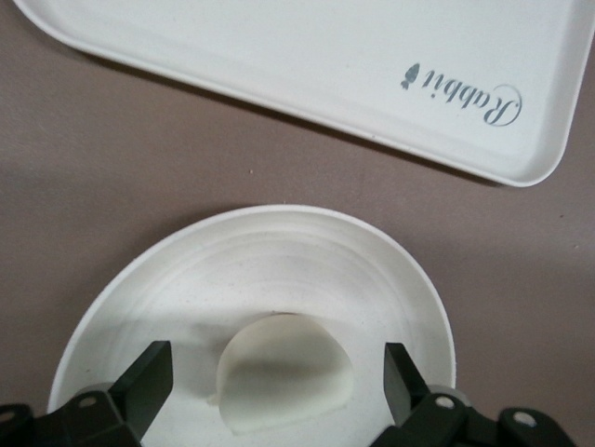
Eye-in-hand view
Is the plate at (280, 252) within 40 mm of the gripper's fingertips, taking the shortest straight path? True or false? Answer: False.
How far should the pale bun at (284, 373) move left/right, up/down and forward/back, in the camera's frame, to reach where the plate at (280, 252) is? Answer: Left by 3 mm, up by 55 mm, forward by 15 mm.
